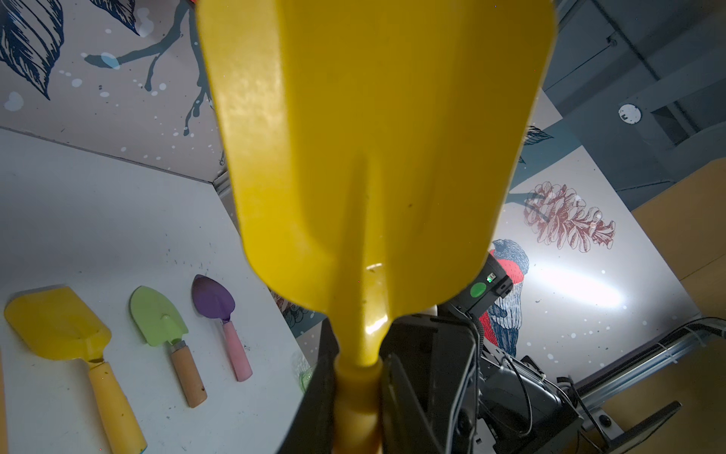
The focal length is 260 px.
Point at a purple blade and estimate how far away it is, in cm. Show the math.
Location: (213, 300)
Edges: (203, 315), (219, 283)
Apparent size = sqrt((219 - 203)**2 + (315 - 283)**2) = 36 px
Physical size ~ 6.7 cm
Distance from the camera = focal length * physical size / apparent size = 260 * 6.7 / 36 = 48.4 cm
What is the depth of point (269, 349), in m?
0.590
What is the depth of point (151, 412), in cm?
32.5
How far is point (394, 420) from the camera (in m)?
0.068
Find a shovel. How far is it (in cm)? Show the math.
Location: (155, 314)
Edges: (139, 286), (205, 400)
Apparent size = sqrt((205 - 139)**2 + (400 - 286)**2) = 132 px
Physical size ~ 19.2 cm
Distance from the camera = focal length * physical size / apparent size = 260 * 19.2 / 132 = 37.8 cm
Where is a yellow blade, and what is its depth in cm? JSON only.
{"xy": [61, 330], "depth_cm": 27.2}
